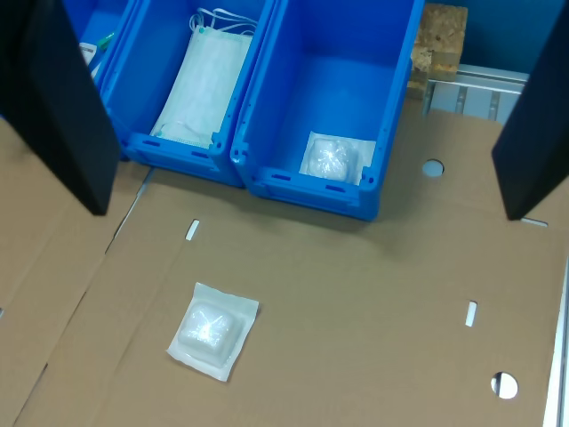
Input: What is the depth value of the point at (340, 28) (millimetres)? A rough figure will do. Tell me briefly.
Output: The z-distance from the camera to the point at (340, 28) is 658 mm.
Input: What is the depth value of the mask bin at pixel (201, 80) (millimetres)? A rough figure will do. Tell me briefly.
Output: The z-distance from the camera to the mask bin at pixel (201, 80) is 689 mm.
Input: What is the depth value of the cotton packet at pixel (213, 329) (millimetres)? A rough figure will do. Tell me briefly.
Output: The z-distance from the camera to the cotton packet at pixel (213, 329) is 541 mm.
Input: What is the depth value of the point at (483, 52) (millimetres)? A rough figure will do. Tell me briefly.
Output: The z-distance from the camera to the point at (483, 52) is 786 mm.
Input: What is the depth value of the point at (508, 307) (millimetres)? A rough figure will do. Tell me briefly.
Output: The z-distance from the camera to the point at (508, 307) is 556 mm.
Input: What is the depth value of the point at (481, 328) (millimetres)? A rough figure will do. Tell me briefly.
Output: The z-distance from the camera to the point at (481, 328) is 549 mm.
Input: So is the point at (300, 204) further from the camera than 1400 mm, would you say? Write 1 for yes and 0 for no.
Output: 0
